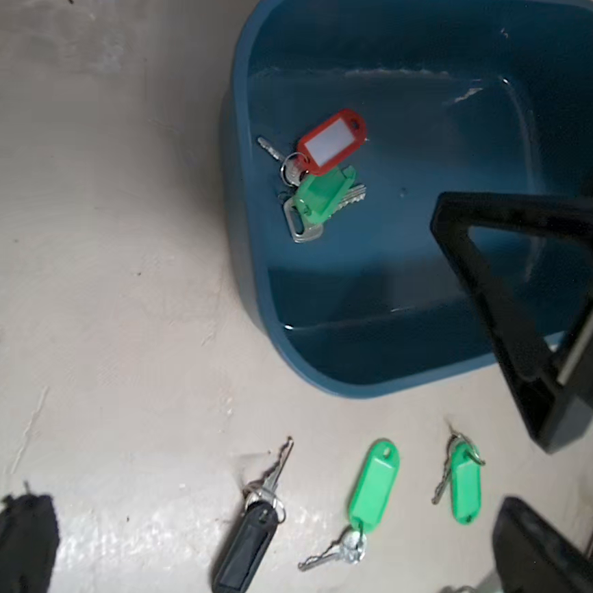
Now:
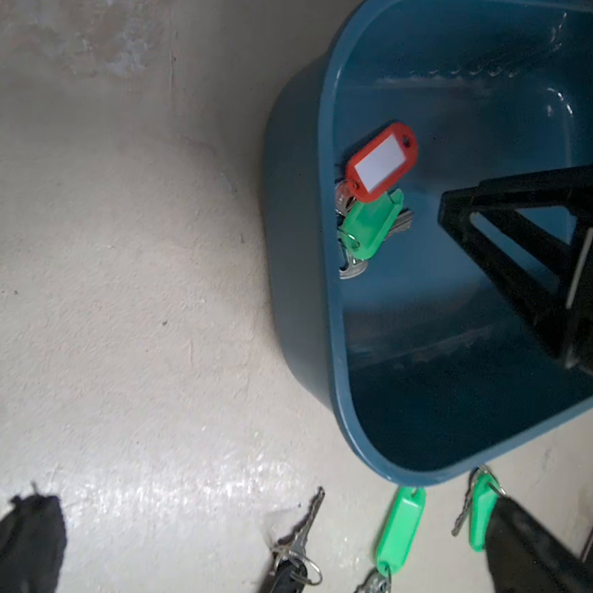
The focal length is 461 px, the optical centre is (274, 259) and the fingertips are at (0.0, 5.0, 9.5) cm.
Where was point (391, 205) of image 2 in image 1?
[343, 179]
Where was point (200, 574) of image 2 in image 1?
[174, 503]
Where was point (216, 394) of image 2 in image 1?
[186, 339]
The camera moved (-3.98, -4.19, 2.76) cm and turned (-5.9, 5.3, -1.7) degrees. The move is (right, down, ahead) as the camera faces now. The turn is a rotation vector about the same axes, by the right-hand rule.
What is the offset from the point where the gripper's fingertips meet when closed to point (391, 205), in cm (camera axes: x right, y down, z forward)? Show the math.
In image 1: (343, 179)
Lens distortion: small
With the camera's turn undone = (343, 179) rotated by (5.9, -5.3, 1.7) degrees = (304, 132)
Disparity in x = 304 - 391 = -87 px
Pixels from centre = 304 - 274 = 30 px
Depth = (focal length × move right - pixels from centre × move ahead) / disparity = (461 × (-3.98) - 30 × 2.76) / (-87) = (-1834.78 - 82.8) / (-87) = -1917.58 / (-87) = 22.0 cm
Right of the camera ≈ 5.6 cm
Down from the camera ≈ -2.4 cm
From the fingertips = (right, down, depth) - fingertips = (5.6, -2.4, 22.0) - (0.0, 5.0, 9.5) = (5.6, -7.4, 12.5) cm
Between the fingers? no
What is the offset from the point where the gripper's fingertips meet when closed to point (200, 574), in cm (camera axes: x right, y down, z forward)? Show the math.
In image 1: (174, 503)
Lens distortion: small
With the camera's turn undone = (174, 503) rotated by (5.9, -5.3, 1.7) degrees = (128, 447)
Disparity in y = 447 - 574 = -127 px
Pixels from centre = 447 - 259 = 188 px
Depth = (focal length × move down - pixels from centre × move ahead) / disparity = (461 × (-4.19) - 188 × 2.76) / (-127) = (-1931.59 - 518.88) / (-127) = -2450.47 / (-127) = 19.3 cm
Right of the camera ≈ -3.1 cm
Down from the camera ≈ 12.4 cm
From the fingertips = (right, down, depth) - fingertips = (-3.1, 12.4, 19.3) - (0.0, 5.0, 9.5) = (-3.1, 7.4, 9.8) cm
Between the fingers? no
